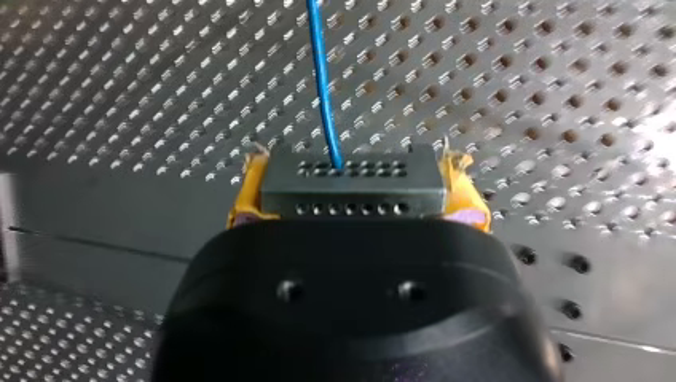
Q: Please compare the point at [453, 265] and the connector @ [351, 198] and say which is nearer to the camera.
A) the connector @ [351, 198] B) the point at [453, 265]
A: B
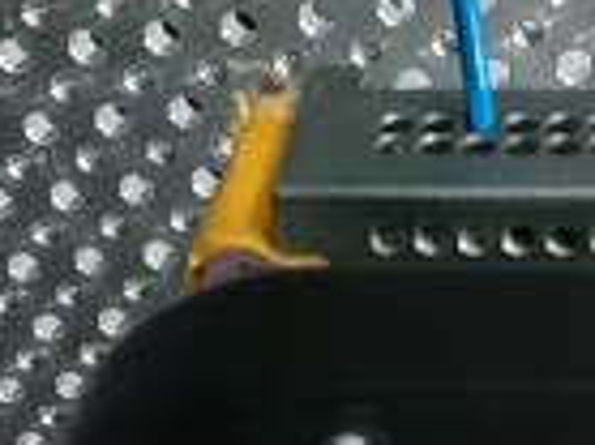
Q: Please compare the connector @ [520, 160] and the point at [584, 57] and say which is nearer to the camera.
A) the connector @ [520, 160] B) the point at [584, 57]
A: A
